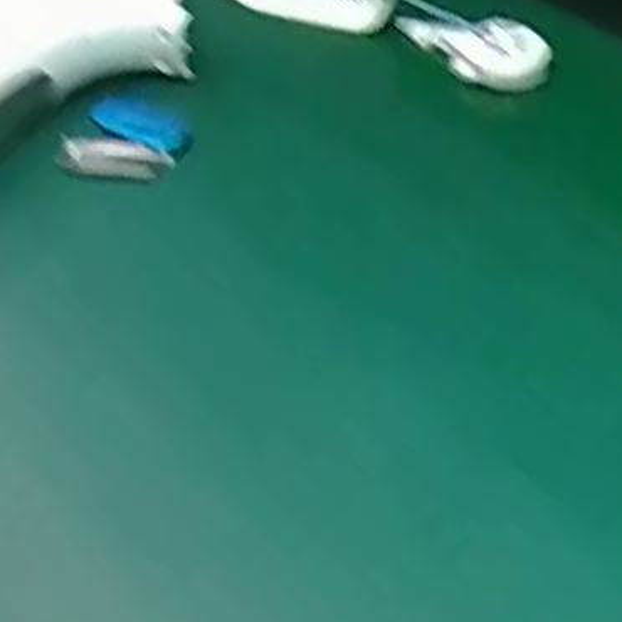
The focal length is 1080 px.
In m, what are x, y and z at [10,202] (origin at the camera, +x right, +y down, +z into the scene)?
(-0.149, -0.054, 0.530)

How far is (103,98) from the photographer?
581mm

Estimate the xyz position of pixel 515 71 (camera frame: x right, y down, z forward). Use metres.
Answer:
(0.113, -0.132, 0.594)

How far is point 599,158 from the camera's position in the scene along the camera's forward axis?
0.618 m

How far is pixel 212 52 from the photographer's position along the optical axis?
613 mm

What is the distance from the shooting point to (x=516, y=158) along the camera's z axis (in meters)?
0.629

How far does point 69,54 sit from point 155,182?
3.19 inches

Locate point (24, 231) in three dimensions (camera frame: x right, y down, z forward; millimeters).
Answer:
(-140, -39, 523)

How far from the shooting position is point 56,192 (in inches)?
20.97

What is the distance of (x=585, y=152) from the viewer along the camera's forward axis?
2.038 feet

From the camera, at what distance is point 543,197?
62.9cm

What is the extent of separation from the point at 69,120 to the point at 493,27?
0.237 metres

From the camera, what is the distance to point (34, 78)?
1.802 ft

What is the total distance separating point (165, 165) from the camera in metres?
0.552
